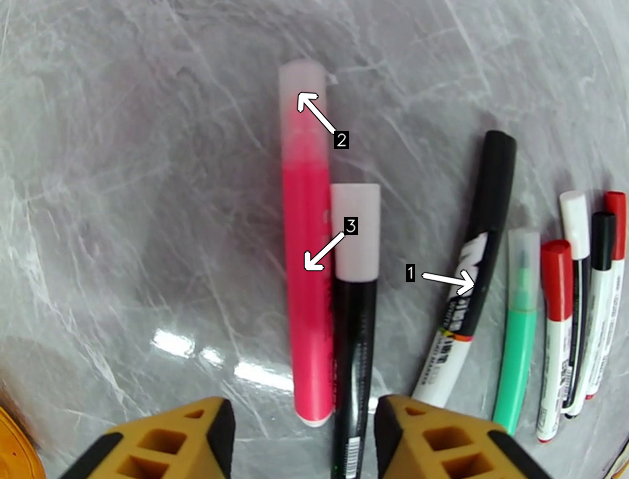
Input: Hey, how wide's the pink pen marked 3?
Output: 0.6 inches
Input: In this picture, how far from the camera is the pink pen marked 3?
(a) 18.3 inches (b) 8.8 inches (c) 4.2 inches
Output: (c)
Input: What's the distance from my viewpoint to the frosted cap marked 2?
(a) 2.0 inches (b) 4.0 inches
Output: (b)
